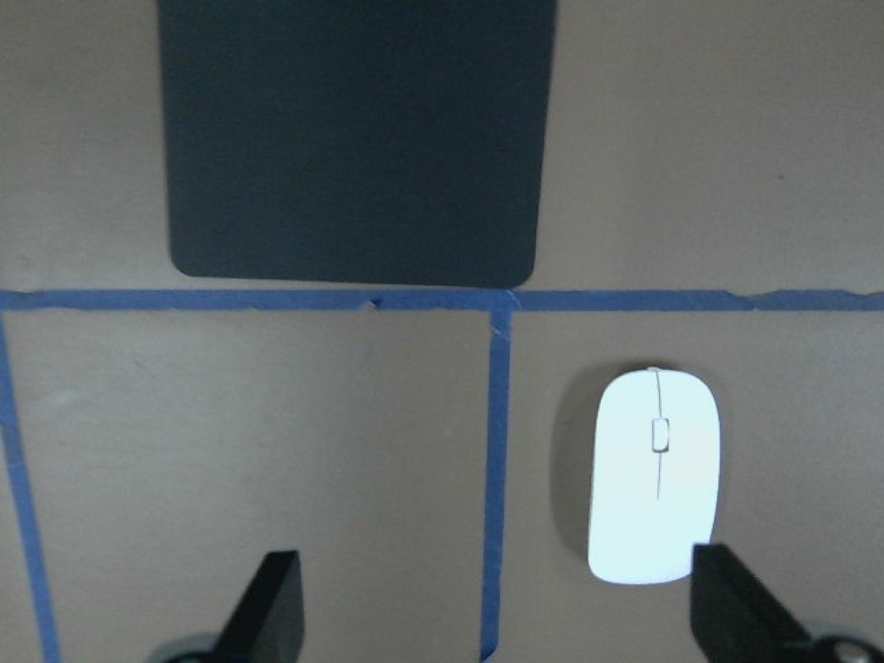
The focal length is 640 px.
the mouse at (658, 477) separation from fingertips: 16.1 centimetres
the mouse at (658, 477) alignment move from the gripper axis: 8.6 centimetres right and 2.4 centimetres down
